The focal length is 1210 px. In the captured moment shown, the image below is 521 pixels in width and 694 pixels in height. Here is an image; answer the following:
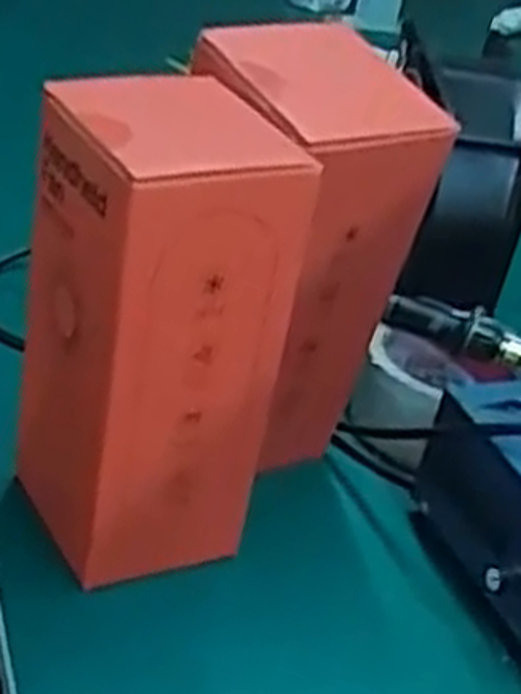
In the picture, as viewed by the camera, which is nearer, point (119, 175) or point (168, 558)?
point (119, 175)

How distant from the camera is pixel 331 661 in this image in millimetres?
517

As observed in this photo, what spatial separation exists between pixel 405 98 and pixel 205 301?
117 mm

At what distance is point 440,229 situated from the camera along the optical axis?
66.6 centimetres

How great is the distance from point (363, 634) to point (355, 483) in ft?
0.285

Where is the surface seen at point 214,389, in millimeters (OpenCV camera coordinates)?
(-17, 16, 468)

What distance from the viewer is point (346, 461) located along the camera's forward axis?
604mm

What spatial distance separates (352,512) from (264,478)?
4.4cm

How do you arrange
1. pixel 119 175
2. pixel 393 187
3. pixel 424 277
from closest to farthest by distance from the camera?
pixel 119 175 → pixel 393 187 → pixel 424 277

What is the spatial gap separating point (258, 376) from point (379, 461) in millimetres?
145

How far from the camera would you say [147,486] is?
0.470 metres

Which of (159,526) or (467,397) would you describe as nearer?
(159,526)

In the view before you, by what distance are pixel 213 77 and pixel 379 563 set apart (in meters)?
0.223

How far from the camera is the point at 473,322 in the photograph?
624mm

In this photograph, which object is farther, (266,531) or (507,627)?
(266,531)

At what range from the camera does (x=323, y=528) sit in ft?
1.828

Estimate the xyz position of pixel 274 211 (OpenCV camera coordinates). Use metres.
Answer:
(0.004, -0.046, 0.429)

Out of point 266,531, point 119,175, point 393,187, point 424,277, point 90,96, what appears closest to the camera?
point 119,175

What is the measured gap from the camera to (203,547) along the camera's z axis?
1.679ft

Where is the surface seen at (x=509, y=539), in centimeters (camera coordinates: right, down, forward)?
(10.0, 7.9, 50.1)

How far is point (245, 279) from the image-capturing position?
17.34 inches

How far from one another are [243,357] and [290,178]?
0.244 feet

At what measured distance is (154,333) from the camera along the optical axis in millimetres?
442
